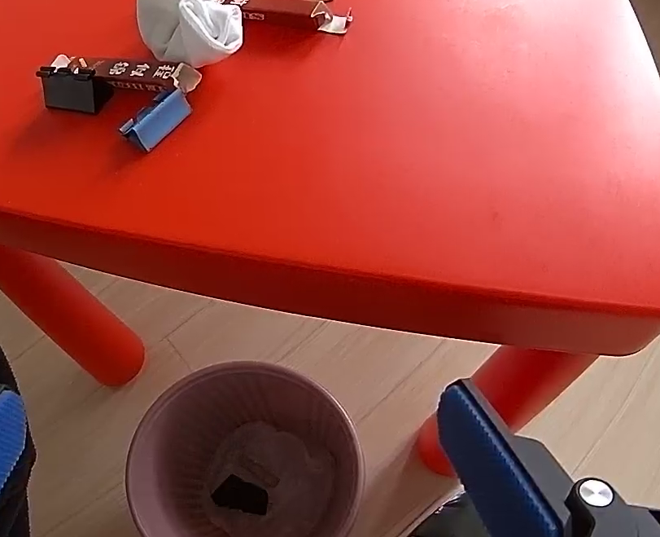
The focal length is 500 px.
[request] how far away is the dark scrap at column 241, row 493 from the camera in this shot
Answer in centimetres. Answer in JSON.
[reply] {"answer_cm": 55.1}
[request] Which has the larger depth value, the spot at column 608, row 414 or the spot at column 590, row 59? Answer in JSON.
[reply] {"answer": "spot at column 608, row 414"}
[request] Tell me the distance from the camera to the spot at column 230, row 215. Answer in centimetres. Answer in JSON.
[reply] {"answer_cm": 20.1}
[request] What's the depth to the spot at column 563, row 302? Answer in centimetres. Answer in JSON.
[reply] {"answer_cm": 18.0}
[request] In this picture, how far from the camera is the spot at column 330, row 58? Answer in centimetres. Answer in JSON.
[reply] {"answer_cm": 24.5}
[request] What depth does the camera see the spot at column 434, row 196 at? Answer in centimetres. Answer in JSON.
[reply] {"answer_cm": 20.2}
